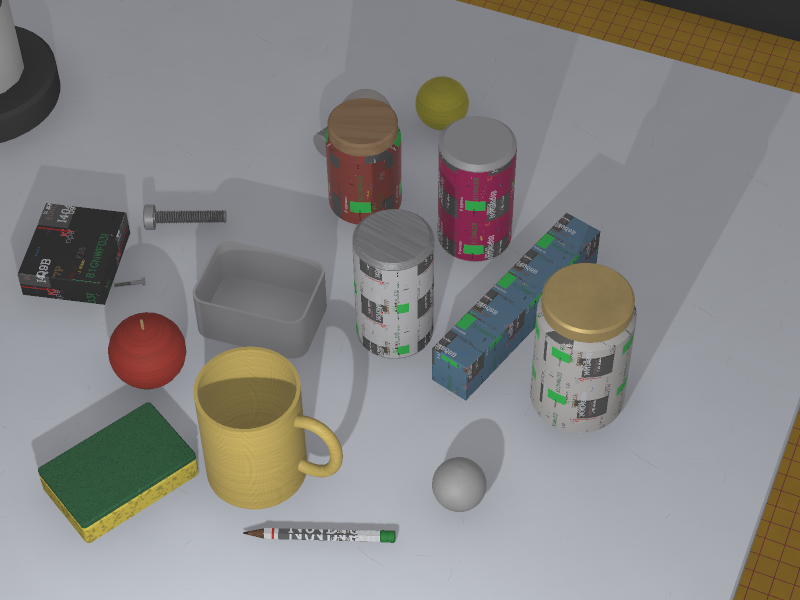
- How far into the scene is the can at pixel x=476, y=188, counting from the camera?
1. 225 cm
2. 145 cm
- 2. 145 cm
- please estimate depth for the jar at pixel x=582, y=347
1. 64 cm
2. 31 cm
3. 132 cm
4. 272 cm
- 3. 132 cm
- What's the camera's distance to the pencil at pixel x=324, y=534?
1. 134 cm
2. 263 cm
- 1. 134 cm
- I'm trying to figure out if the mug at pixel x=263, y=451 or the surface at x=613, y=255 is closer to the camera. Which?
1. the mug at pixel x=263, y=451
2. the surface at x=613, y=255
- 1. the mug at pixel x=263, y=451
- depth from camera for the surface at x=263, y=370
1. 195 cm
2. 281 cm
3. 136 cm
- 3. 136 cm
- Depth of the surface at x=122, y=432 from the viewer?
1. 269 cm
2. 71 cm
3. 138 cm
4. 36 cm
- 3. 138 cm
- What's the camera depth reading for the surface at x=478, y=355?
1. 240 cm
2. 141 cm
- 2. 141 cm
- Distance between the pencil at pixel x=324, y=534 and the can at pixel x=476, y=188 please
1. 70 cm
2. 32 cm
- 2. 32 cm
